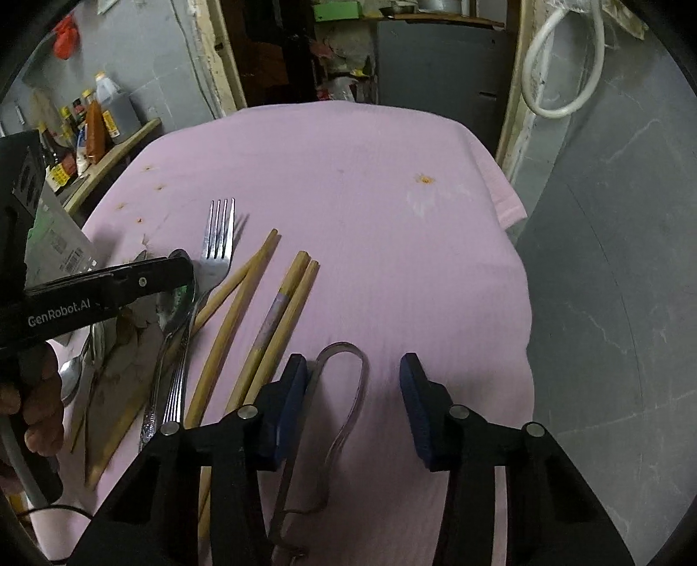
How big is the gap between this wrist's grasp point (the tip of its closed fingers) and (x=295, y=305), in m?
0.042

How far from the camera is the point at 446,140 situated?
21.3cm

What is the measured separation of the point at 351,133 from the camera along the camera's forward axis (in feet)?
0.726

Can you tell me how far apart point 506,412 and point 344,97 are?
1.543 meters

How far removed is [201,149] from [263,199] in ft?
0.502

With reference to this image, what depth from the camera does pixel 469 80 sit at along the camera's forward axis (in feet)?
2.052

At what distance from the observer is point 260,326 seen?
0.131m

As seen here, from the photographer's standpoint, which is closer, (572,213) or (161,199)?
(161,199)

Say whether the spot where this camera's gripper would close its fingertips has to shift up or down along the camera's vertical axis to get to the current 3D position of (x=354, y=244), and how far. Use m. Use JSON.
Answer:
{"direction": "up", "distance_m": 0.065}

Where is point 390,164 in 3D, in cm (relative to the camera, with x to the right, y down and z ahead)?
(3.2, -10.2, 19.3)

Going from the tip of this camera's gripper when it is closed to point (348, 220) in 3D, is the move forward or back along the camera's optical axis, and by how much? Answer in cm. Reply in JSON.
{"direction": "forward", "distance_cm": 3.4}

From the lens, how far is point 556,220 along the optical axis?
52.9 cm

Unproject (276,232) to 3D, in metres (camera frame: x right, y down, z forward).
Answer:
(-0.046, -0.038, 0.160)

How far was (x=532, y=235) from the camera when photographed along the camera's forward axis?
0.672 m

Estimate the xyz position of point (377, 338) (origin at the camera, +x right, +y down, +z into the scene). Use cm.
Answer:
(1.3, 2.1, 12.2)

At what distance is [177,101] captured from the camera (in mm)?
448

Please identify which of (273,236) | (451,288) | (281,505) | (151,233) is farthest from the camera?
(151,233)

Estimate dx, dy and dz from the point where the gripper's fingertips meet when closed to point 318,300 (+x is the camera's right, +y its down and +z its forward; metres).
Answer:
(-0.017, -0.033, 0.007)

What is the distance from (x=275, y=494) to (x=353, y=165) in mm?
220

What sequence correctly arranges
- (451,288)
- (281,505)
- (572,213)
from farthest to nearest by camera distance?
(572,213)
(451,288)
(281,505)

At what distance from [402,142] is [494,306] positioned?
6.63 inches

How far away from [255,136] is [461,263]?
0.783 feet

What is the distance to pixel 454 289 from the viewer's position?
0.432ft

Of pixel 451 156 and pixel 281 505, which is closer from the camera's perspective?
pixel 281 505

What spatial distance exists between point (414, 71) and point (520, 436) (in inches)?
38.45

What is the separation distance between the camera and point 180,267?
0.409ft

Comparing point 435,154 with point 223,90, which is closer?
point 435,154
